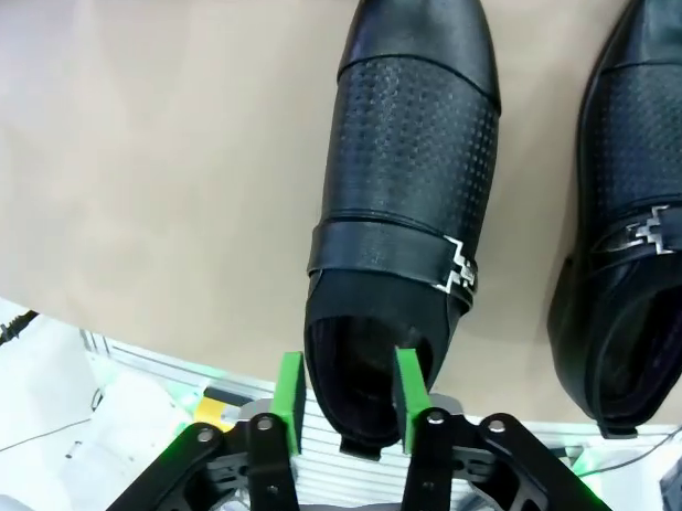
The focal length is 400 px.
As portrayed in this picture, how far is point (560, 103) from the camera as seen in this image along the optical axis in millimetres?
191

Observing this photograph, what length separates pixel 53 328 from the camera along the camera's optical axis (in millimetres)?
717

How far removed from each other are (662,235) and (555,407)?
0.212m

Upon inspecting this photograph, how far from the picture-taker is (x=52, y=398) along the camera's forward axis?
0.638m

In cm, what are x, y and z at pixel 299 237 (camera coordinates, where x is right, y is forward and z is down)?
(-2.7, 26.2, -1.2)

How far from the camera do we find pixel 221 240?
0.274m

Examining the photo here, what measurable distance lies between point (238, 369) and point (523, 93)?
11.89 inches

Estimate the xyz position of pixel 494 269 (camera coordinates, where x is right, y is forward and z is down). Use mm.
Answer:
(100, 246, 9)

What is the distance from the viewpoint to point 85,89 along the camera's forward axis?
23.8cm

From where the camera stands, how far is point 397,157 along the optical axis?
0.166 metres

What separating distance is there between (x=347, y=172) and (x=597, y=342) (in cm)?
15.0

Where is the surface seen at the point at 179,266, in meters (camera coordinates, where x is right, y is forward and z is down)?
(-0.125, 0.293, 0.008)

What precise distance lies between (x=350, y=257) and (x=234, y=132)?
0.413 ft

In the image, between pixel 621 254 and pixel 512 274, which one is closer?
pixel 621 254

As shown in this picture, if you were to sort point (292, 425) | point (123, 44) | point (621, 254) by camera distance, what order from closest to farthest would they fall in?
point (292, 425), point (621, 254), point (123, 44)

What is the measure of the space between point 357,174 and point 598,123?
0.133 metres

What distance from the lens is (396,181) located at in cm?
16.6

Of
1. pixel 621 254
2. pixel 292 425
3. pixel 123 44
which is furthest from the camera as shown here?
pixel 123 44

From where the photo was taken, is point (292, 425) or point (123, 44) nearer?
point (292, 425)

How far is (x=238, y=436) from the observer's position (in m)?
0.100

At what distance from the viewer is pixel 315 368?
17.7 centimetres

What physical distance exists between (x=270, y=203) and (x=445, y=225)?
0.413ft

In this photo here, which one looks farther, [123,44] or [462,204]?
[123,44]
